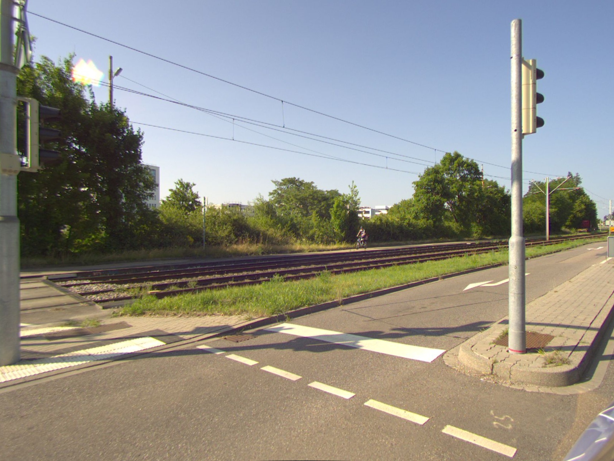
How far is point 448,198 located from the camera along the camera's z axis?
5352 cm

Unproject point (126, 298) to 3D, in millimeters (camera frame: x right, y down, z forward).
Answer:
(-4494, 1619, 9482)

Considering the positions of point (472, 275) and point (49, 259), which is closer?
point (472, 275)

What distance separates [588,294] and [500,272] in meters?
5.66

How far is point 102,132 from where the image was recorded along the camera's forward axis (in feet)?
62.7

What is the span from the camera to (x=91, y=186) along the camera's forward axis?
19.9m

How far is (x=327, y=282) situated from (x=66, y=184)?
15682mm

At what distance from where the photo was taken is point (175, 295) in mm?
10338

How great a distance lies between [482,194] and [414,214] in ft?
35.2

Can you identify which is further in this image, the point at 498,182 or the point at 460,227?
the point at 498,182

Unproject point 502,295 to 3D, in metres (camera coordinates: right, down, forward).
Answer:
(4.26, 1.36, 8.35)

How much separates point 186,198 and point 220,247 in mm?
21985

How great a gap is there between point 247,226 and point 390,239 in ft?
57.8

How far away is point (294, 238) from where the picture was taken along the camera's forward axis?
104 ft

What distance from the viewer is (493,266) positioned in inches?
609

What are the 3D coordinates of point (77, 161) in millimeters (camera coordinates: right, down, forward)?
(-11307, -3240, 18692)

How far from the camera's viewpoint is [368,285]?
988 centimetres

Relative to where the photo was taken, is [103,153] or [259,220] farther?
[259,220]

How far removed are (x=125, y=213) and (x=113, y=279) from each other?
887cm

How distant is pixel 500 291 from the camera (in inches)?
345

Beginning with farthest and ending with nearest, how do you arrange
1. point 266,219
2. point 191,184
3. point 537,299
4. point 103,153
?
1. point 191,184
2. point 266,219
3. point 103,153
4. point 537,299

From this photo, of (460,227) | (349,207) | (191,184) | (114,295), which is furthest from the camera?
(460,227)

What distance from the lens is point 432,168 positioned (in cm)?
4680
